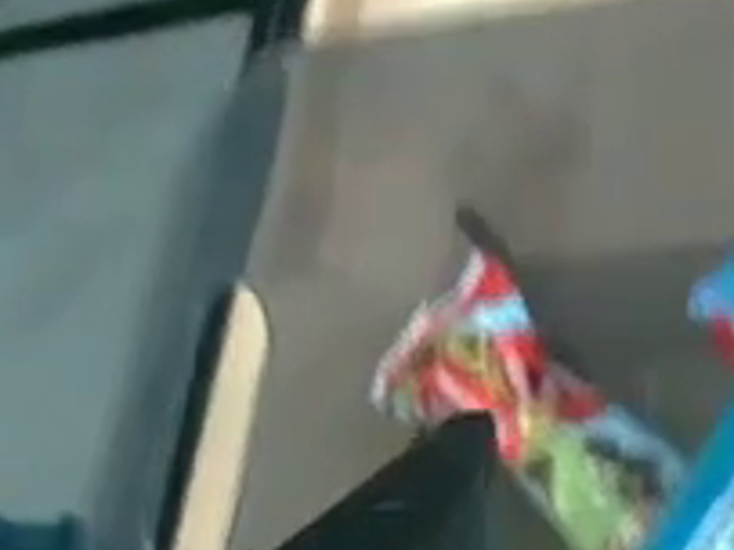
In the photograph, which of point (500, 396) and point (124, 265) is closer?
point (500, 396)

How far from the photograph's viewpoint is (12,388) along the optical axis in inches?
64.19

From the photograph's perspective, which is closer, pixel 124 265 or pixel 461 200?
pixel 461 200

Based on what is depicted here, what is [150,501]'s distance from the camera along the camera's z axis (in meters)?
0.217

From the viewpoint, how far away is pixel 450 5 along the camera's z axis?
33.2cm

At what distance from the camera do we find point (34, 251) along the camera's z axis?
173.3 centimetres

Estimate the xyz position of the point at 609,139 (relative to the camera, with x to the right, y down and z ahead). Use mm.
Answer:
(49, -27, 234)

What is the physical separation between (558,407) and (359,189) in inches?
2.53

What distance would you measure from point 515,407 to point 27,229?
160.9 cm

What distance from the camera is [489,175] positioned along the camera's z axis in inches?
10.09

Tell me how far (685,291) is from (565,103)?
2.10 inches

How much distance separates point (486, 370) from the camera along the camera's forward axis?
0.240 meters

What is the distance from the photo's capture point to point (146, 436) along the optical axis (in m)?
0.221

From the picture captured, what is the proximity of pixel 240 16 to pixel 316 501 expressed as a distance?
154.8 centimetres

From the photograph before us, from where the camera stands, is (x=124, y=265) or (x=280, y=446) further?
(x=124, y=265)

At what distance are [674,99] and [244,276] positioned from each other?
0.298 ft

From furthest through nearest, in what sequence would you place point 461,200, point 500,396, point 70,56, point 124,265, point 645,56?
point 70,56 → point 124,265 → point 461,200 → point 500,396 → point 645,56

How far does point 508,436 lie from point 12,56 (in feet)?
6.154

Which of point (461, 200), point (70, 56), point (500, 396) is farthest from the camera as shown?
point (70, 56)

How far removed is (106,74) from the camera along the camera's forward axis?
6.031ft

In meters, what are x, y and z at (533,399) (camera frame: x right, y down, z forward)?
(0.034, 0.025, 0.234)

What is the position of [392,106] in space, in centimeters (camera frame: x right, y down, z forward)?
(0.6, -3.3, 23.6)

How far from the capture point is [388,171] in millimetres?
256
